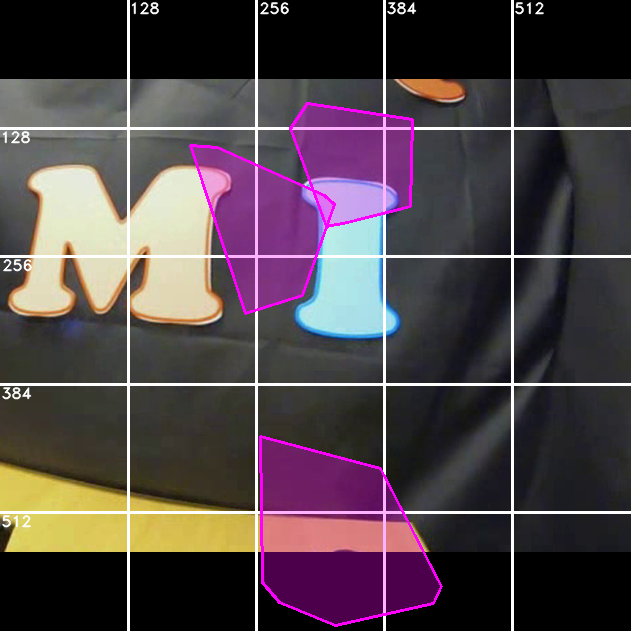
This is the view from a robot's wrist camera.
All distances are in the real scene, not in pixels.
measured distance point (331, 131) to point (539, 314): 57.6 cm
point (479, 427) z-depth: 83.7 cm
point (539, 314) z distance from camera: 83.5 cm
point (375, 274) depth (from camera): 78.2 cm
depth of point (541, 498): 76.6 cm
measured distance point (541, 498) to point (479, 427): 23.3 cm
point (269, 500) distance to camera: 70.8 cm
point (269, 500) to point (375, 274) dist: 49.3 cm
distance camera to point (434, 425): 80.4 cm
